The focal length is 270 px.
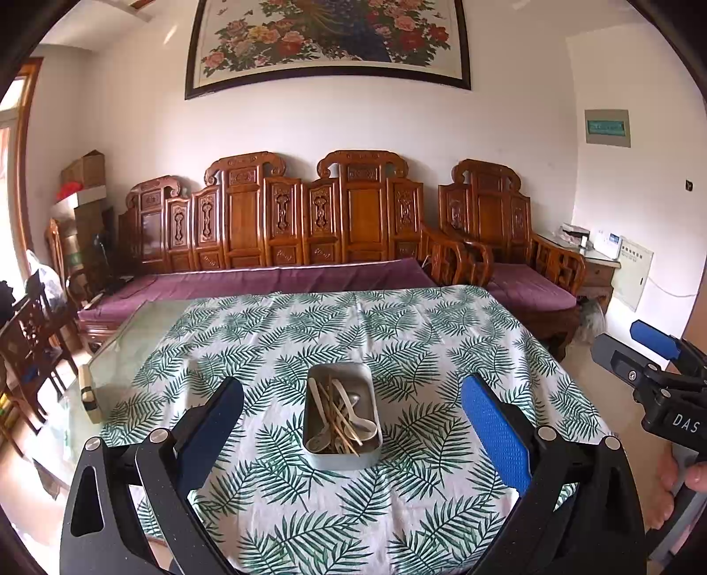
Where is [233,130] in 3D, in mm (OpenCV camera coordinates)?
(-718, -1027, 1290)

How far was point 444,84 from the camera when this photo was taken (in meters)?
1.204

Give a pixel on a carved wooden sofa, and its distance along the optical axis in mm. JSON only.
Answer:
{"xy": [283, 230], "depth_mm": 1485}

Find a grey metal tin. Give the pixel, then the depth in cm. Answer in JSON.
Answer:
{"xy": [343, 460], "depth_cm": 35.2}

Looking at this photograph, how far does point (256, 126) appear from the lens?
51.03 inches

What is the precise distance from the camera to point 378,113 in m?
1.312

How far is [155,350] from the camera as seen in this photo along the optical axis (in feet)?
2.023

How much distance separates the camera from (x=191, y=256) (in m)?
1.475

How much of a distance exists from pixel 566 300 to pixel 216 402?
1523 mm

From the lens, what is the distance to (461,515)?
28.2 cm

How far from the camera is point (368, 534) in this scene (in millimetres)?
270

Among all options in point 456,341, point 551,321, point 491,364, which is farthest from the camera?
point 551,321

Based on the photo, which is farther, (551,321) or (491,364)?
(551,321)

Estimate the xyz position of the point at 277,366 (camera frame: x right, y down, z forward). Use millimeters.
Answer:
(-175, 150, 599)

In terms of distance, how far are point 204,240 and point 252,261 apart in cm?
35.0

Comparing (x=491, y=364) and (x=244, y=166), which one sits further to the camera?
(x=244, y=166)

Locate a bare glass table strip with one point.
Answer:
(128, 350)

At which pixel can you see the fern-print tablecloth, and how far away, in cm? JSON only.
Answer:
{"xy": [398, 336], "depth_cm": 70.2}

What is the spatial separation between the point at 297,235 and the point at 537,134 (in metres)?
1.831

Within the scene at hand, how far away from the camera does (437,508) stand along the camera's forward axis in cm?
30.0

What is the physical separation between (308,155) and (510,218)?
1.334 meters
